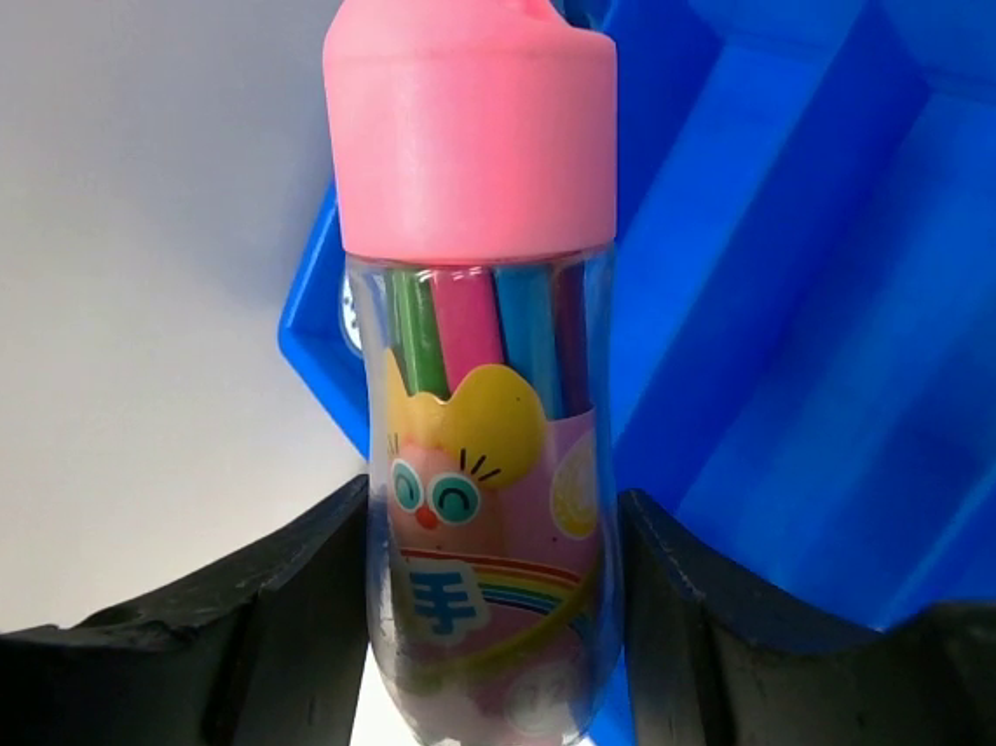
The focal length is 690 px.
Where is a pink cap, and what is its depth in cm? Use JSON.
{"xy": [475, 105], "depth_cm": 8.6}
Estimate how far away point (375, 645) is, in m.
0.124
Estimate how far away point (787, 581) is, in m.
0.220
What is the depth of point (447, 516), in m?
0.105
